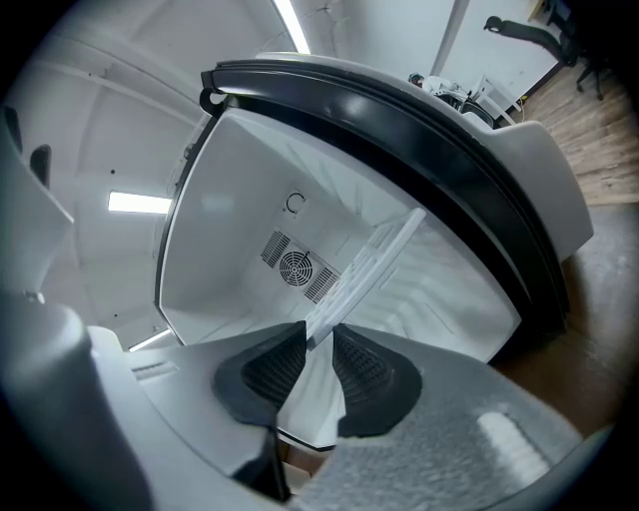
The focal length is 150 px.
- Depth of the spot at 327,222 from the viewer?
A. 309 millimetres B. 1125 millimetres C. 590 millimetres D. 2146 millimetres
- A. 309 millimetres
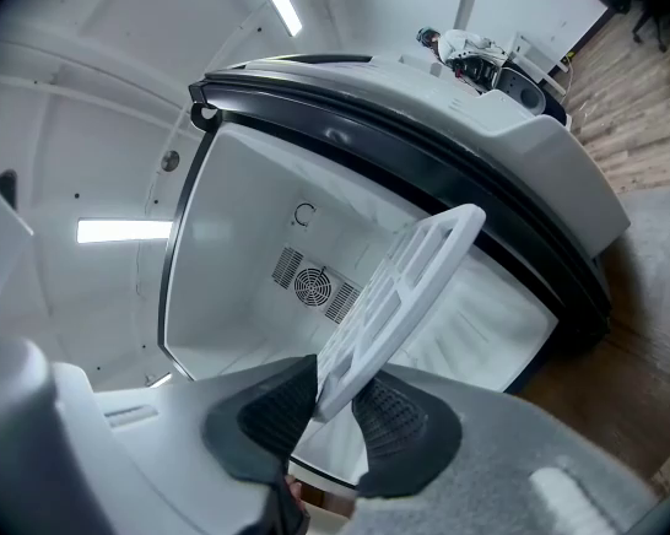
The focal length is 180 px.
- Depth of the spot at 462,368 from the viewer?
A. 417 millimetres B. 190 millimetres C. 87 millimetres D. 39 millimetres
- B. 190 millimetres
